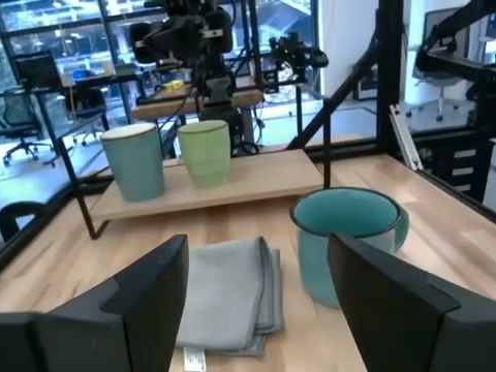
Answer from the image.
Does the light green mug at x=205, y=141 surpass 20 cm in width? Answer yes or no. No.
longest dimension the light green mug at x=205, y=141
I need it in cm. ~12.0 cm.
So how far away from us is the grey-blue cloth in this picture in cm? ~35.3 cm.
